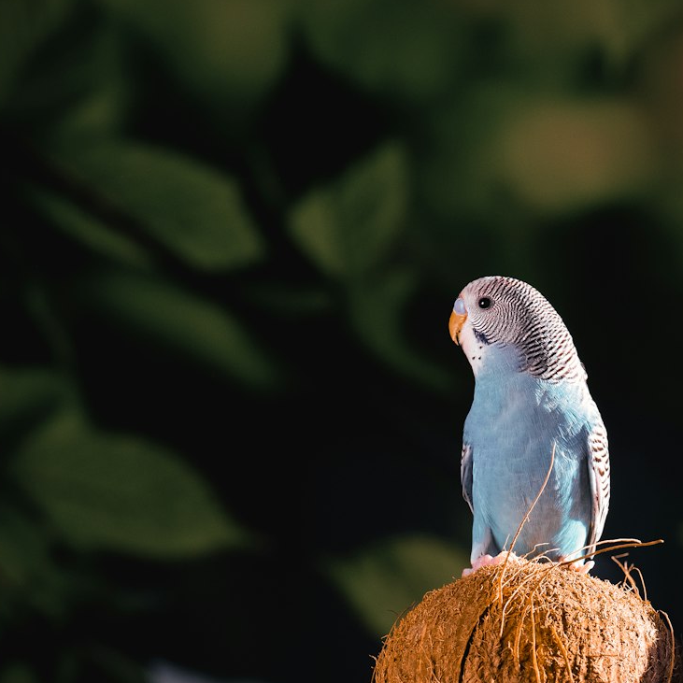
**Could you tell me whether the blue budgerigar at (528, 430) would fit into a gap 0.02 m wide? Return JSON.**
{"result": false}

